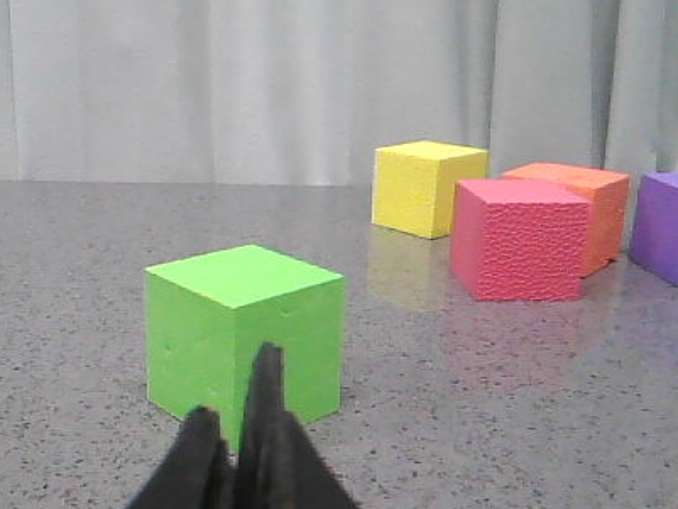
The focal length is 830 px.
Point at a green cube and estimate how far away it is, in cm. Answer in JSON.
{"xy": [224, 301], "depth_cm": 30.7}
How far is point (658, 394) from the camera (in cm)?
37.5
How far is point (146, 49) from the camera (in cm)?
74.7
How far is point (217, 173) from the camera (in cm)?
78.4
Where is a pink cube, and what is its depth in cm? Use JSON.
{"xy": [521, 229], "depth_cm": 47.4}
